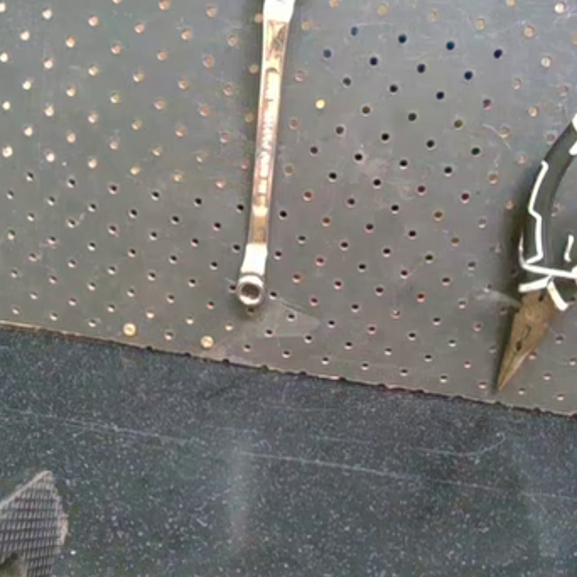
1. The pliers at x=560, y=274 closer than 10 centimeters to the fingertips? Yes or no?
No.
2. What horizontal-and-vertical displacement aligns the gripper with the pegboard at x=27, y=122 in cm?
left by 18.3 and up by 2.4
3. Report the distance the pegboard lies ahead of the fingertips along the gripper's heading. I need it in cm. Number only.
25.1
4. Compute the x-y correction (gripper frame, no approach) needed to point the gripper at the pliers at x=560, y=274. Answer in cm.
right by 12.2 and down by 4.5
